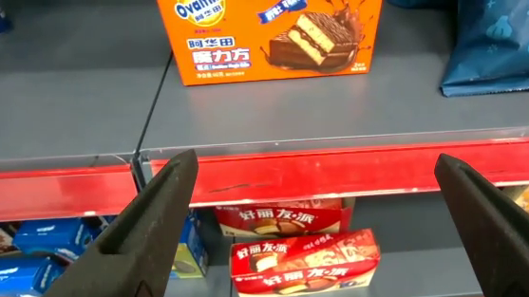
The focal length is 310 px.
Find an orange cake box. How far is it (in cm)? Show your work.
Pixel: (270, 38)
Opposite edges: (170, 42), (374, 42)
Span in pixels = 374 - 170 = 204 px
Physical span ≈ 17.9 cm
Distance = focal length · physical span / span in pixels = 310 · 17.9 / 204 = 27.2 cm
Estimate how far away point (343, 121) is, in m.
0.259
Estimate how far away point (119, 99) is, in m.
0.285
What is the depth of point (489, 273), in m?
0.090
